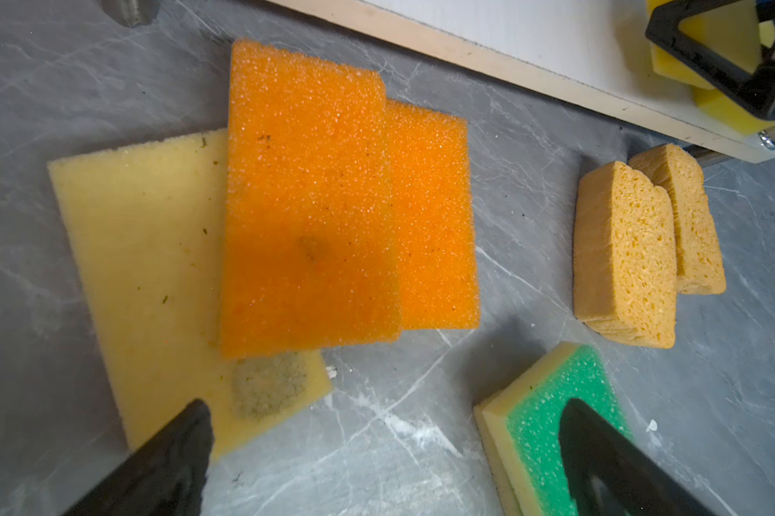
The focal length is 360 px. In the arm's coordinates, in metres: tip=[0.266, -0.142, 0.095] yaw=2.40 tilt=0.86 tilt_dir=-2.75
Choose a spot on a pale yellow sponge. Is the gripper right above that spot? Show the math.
Pale yellow sponge: at (146, 257)
Spot straight below the gripper: (316, 390)
Error right in the picture ≈ -0.066 m
Error up in the picture ≈ 0.047 m
Picture right, in the arm's axes = (cos(yaw), sin(yaw)) = (cos(2.40), sin(2.40)) = (-0.737, 0.675)
Picture up, in the arm's axes = (-sin(yaw), cos(yaw)) = (-0.675, -0.737)
Move = error right × picture right + error up × picture up = -0.066 × (-0.737, 0.675) + 0.047 × (-0.675, -0.737) = (0.017, -0.079) m
New position = tip + move = (0.266, -0.142) + (0.017, -0.079) = (0.283, -0.221) m
Distance to move = √(0.017² + (-0.079)²) = 0.081 m
Lined up (within 0.02 m)? 0.081 ≥ 0.02, so no
